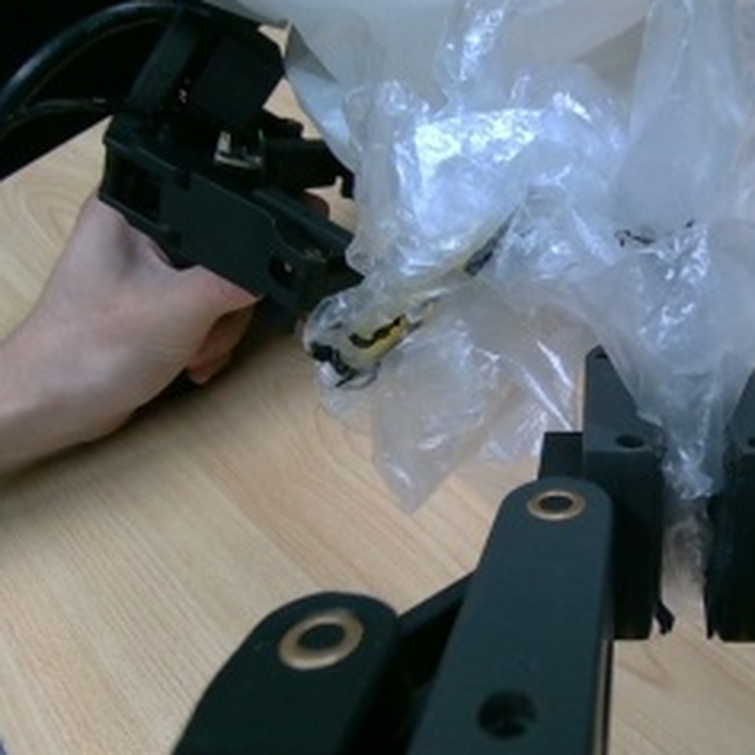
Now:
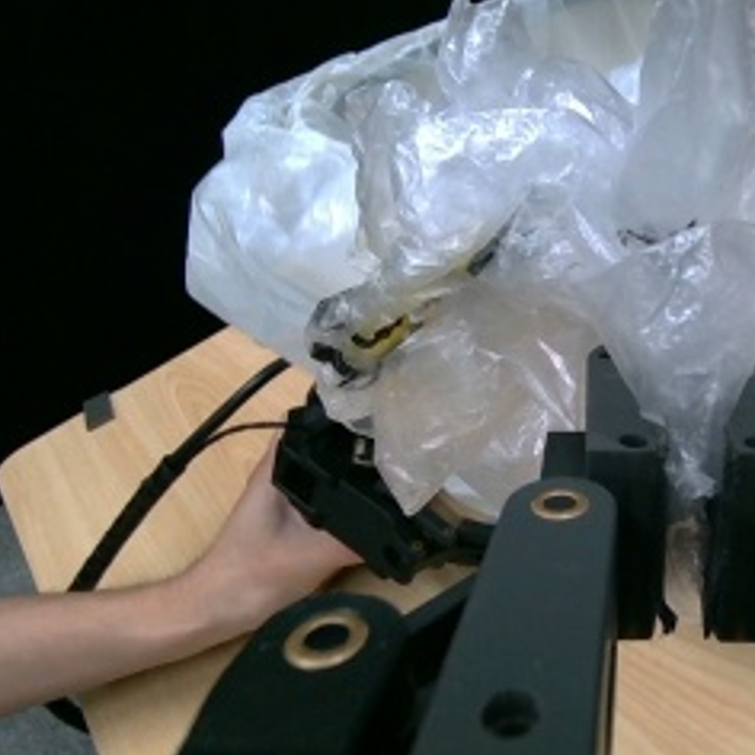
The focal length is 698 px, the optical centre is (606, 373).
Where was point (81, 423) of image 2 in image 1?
out of view
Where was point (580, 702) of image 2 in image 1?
on the gripper
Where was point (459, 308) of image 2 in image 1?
moved
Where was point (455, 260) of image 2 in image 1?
moved
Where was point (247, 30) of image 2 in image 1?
out of view
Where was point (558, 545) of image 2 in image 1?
on the gripper
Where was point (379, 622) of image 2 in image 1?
on the gripper
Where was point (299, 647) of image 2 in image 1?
on the gripper
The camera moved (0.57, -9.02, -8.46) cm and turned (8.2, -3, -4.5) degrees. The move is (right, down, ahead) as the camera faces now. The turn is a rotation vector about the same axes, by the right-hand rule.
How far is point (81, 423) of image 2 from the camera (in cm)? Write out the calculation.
In image 1: out of view, so can't triangulate
Estimated depth ≈ 56.2 cm
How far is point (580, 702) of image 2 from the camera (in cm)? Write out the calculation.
In image 1: it moves with the camera, so can't triangulate
Estimated depth ≈ 4.8 cm
